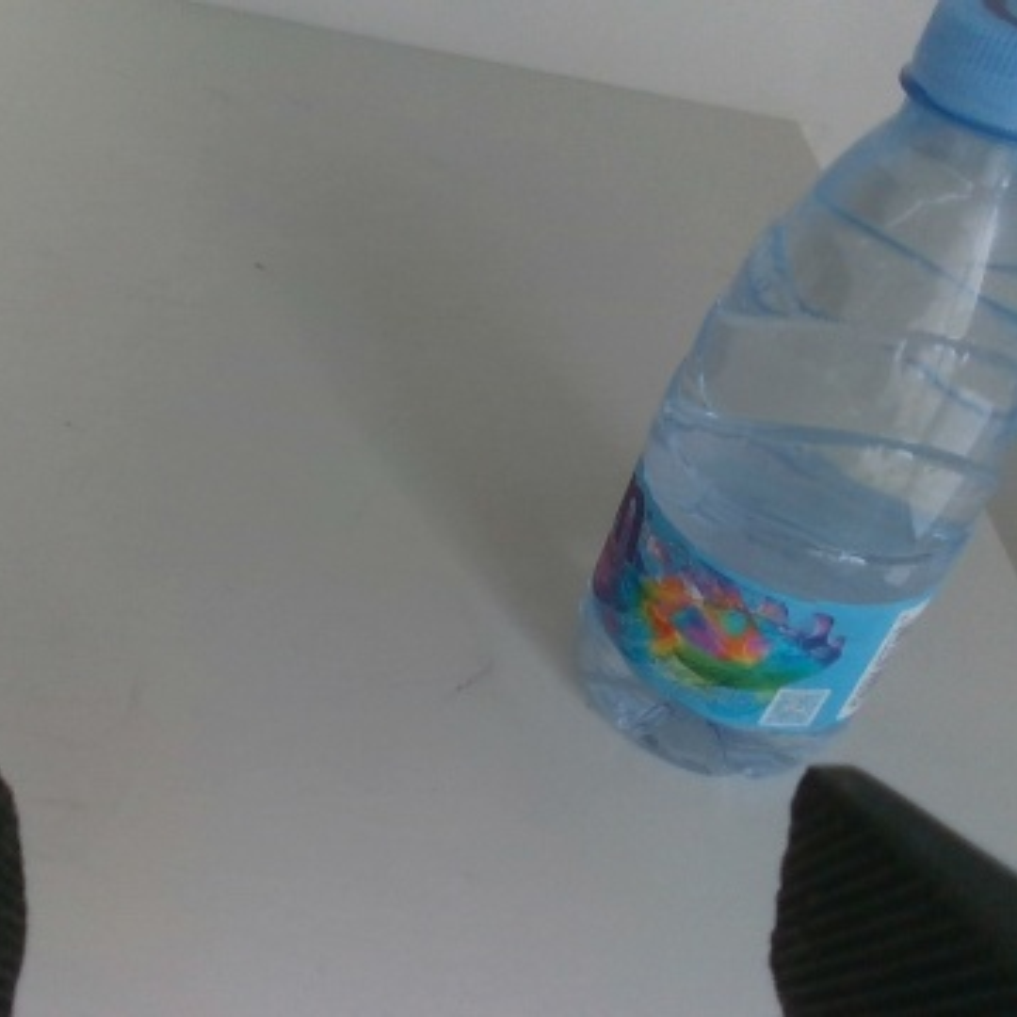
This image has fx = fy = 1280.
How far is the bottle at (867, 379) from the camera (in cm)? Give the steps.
Real size: about 5.8 cm
Edge pixels: (719, 301), (1004, 452)
Size in pixels = sqrt((1004 - 719)^2 + (452 - 301)^2) = 323 px
Distance from the camera = focal length * real size / size in pixels = 1280 * 5.8 / 323 = 23.0 cm
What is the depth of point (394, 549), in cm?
33.1
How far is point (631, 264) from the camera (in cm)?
46.8
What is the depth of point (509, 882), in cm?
26.3
